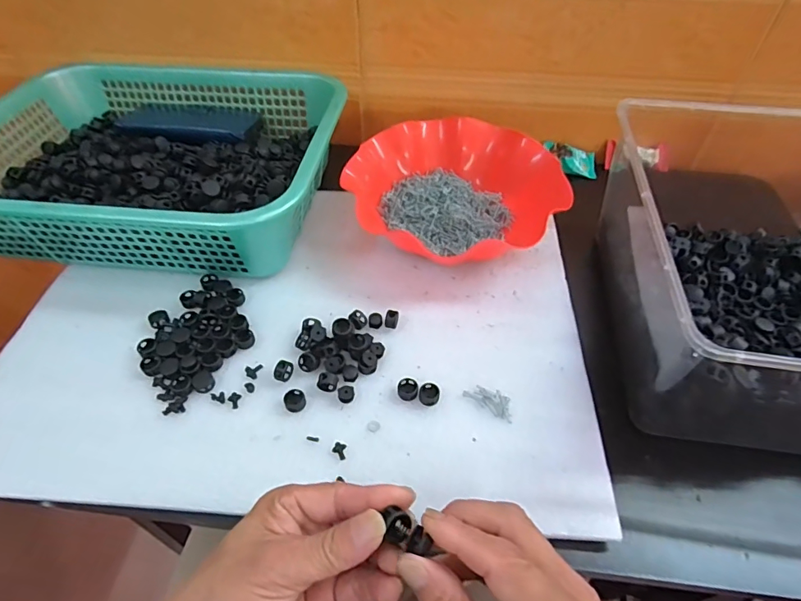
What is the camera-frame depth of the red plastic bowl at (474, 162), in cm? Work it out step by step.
Edge pixels: (341, 188), (563, 171)
Physical size parallel to the image plane: about 24.7 cm
Size in pixels = sqrt((563 - 341)^2 + (188 - 171)^2) = 223 px
Focal length: about 480 px
Depth = focal length * physical size / size in pixels = 480 * 24.7 / 223 = 53.2 cm
